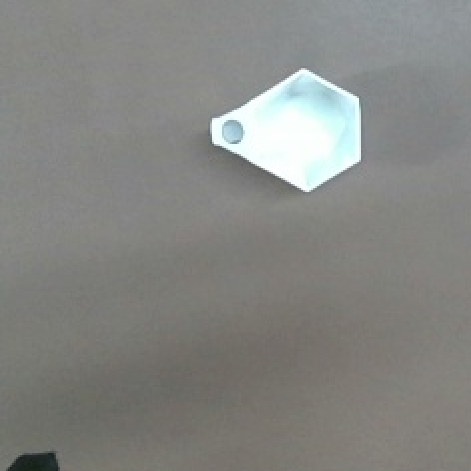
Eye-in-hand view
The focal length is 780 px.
the cup width (real) (inches): 4
the cup range from camera (inches): 25
